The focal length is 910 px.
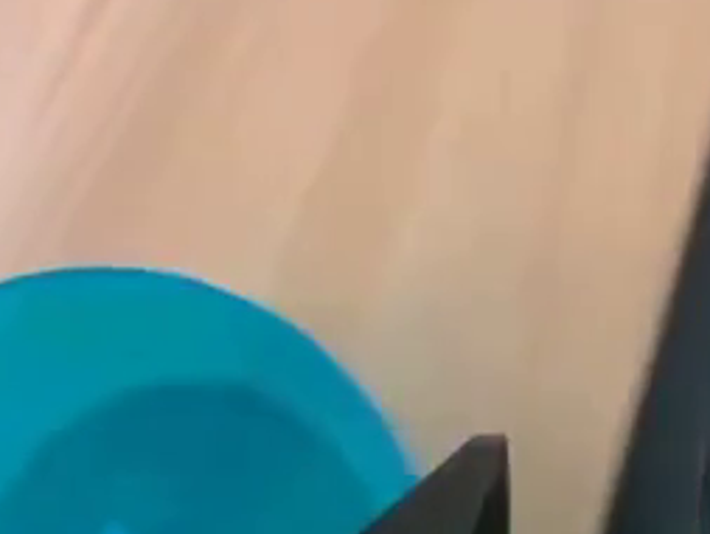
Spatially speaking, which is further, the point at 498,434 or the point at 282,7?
the point at 282,7

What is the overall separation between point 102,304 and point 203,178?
0.041 metres

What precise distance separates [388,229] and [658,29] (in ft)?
0.250

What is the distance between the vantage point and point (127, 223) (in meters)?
0.214

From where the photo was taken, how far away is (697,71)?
0.197 metres

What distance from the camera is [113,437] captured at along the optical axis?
0.188 m

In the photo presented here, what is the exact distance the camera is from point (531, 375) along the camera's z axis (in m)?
0.188

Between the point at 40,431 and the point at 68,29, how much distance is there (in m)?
0.096

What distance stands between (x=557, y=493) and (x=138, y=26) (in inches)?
5.61

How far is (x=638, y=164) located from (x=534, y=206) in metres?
0.025

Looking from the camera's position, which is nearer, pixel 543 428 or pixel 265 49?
pixel 543 428

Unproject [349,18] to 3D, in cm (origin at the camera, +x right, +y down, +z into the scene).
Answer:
(0.0, -5.7, 21.6)

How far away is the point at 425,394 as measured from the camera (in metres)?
0.191

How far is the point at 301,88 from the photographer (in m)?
0.213

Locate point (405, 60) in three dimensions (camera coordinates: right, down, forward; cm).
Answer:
(1.2, -4.7, 21.0)

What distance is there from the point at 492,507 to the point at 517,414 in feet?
0.344

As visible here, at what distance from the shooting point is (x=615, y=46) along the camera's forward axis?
201 mm

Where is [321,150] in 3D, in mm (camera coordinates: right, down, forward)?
(-7, -26, 209)

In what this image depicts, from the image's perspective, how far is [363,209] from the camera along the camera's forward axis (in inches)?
8.02

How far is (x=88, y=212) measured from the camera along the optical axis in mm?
217
